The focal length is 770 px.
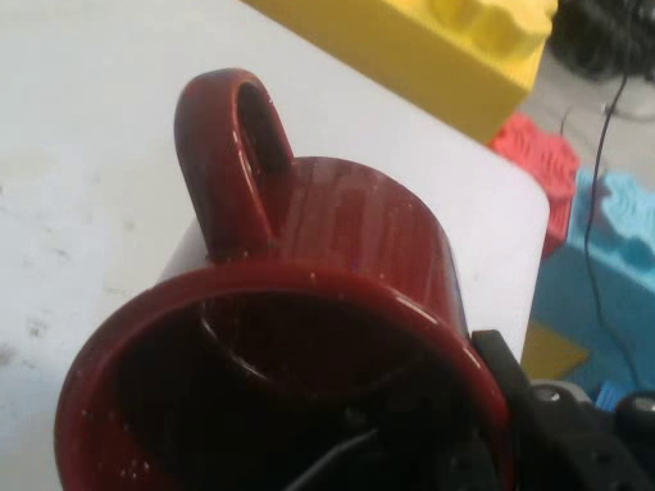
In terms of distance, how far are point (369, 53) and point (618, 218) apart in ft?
1.188

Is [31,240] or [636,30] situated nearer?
[31,240]

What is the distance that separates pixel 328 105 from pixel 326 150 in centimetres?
4.1

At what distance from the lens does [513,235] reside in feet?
1.675

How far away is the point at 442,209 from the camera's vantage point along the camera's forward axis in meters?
0.497

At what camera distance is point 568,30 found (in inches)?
80.74

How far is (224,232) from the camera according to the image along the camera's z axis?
0.445 feet

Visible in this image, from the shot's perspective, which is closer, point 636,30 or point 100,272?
point 100,272

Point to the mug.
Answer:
(303,363)

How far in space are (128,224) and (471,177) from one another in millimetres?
241

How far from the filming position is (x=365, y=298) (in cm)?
13.1

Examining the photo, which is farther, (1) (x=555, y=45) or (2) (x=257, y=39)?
(1) (x=555, y=45)

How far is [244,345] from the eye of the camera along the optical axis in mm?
208

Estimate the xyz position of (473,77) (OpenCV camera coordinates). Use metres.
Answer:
(0.152, -0.175, 0.807)

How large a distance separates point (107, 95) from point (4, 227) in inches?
4.24

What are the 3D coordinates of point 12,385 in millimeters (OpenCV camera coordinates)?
(-131, 58, 326)

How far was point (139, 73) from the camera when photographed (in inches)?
17.97

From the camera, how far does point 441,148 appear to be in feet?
1.745
